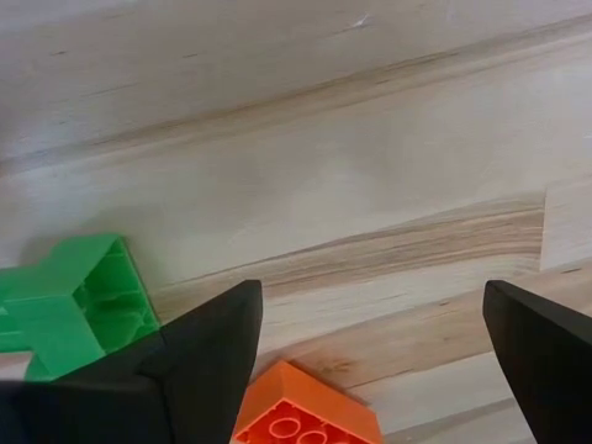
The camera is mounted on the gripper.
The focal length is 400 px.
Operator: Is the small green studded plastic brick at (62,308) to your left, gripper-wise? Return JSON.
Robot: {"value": true}
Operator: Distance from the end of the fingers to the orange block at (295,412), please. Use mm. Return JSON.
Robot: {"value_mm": 84}
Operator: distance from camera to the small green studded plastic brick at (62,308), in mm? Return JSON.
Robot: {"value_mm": 106}
